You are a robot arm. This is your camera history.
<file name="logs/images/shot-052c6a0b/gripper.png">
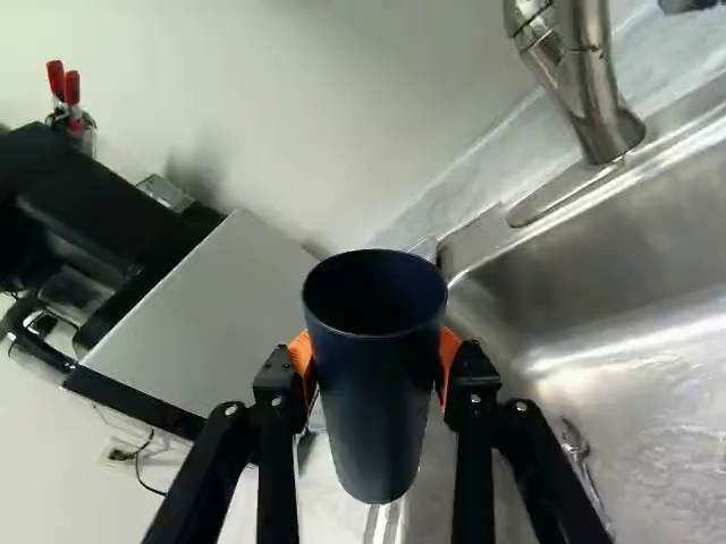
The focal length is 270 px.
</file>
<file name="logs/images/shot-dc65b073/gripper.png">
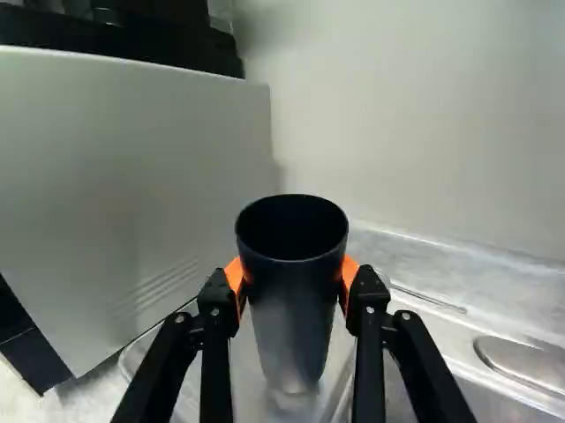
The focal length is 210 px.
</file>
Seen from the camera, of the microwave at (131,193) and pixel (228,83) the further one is pixel (228,83).
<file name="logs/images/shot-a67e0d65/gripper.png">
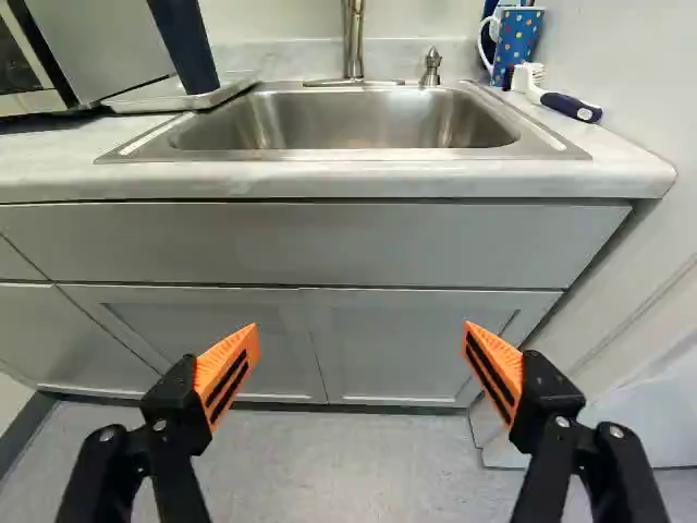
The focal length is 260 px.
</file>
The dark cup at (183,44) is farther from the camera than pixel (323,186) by 0.158 m.
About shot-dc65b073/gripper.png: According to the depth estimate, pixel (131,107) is 0.199 m from the camera.
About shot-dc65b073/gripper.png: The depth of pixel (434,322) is 0.300 m.
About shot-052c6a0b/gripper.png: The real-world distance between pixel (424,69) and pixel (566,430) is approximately 0.522 m.
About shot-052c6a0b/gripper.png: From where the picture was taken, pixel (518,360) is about 0.432 m away.
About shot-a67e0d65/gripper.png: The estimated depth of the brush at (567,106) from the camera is 0.425 m.
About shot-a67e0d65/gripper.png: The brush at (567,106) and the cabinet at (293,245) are 0.507 m apart.
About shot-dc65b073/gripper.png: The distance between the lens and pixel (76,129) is 0.171 m.
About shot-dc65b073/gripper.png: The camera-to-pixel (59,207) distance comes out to 0.173 m.
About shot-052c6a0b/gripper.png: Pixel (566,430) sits 0.354 m from the camera.
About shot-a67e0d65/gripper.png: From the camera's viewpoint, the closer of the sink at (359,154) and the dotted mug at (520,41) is the sink.
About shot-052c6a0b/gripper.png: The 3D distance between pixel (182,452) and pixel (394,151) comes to 1.081 m.
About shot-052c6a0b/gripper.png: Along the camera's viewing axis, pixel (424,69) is 0.368 m out.
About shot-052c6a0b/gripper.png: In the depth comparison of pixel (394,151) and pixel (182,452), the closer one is pixel (394,151).
